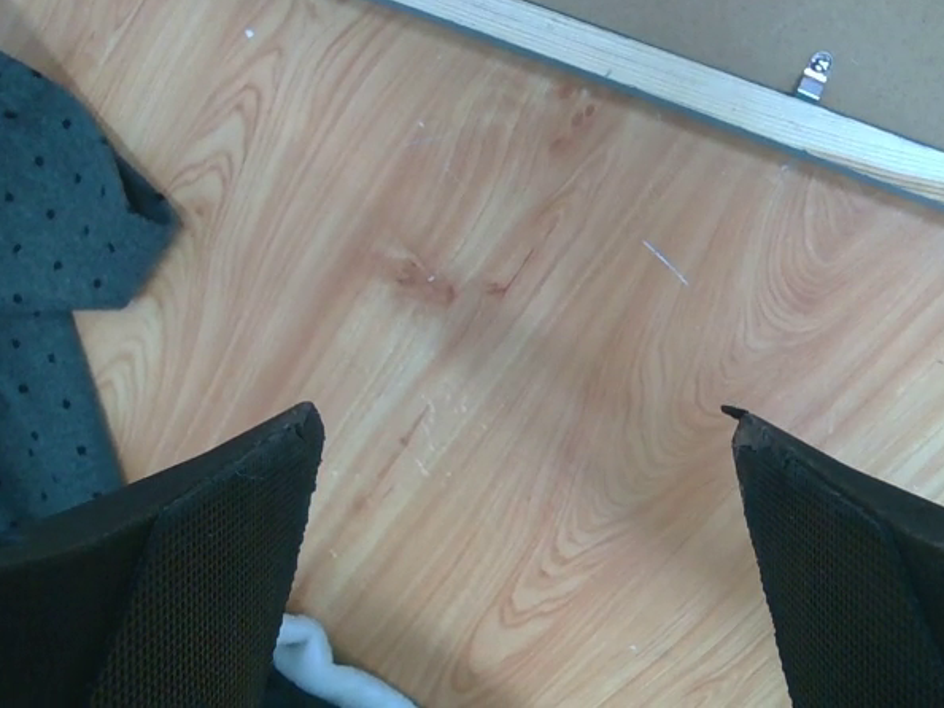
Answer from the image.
Q1. Should the end effector go left or right so it's aligned with the dark cloth at <7, 231>?
A1. left

Q2. Check whether the small metal clip lies right of the TCP. (Y/N)
A2. Y

Q3. I'd like the distance from the camera to the dark cloth at <7, 231>.
A3. about 291 millimetres

